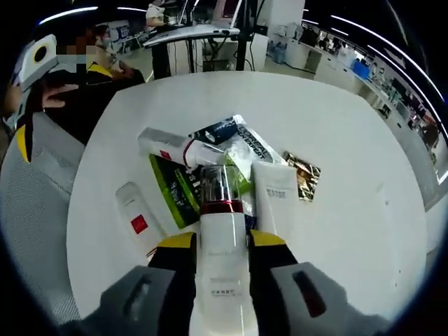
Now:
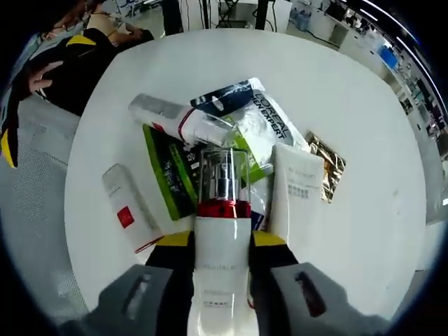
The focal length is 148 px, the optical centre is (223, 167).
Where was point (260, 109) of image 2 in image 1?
[243, 138]
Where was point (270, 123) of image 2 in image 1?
[252, 148]
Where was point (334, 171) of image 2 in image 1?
[311, 177]
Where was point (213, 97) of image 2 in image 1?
[206, 132]
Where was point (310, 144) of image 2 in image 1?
[287, 160]
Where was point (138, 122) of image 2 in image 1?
[145, 152]
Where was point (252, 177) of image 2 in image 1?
[242, 190]
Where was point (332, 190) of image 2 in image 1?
[312, 192]
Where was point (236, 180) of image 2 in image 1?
[229, 188]
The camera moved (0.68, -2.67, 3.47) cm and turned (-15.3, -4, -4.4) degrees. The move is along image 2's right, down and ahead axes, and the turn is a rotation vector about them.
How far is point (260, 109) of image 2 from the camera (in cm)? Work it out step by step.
In image 1: (243, 138)
Lens distortion: too large to triangulate
Depth ~ 15.5 cm
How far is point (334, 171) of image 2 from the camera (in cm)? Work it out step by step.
In image 1: (311, 177)
Lens distortion: too large to triangulate
Depth ~ 13.4 cm
